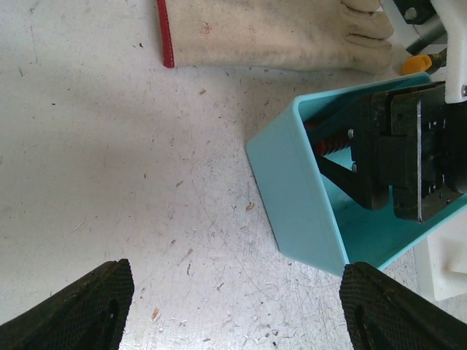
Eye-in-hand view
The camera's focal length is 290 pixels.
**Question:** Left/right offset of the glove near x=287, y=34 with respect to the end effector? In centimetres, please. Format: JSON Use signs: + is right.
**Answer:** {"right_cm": 3.7}

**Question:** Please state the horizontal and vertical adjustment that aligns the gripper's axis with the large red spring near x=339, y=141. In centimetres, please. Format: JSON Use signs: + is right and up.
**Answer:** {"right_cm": 6.6, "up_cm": 1.1}

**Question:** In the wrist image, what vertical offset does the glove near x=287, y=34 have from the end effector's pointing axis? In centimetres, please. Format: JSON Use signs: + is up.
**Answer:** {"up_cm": 7.8}

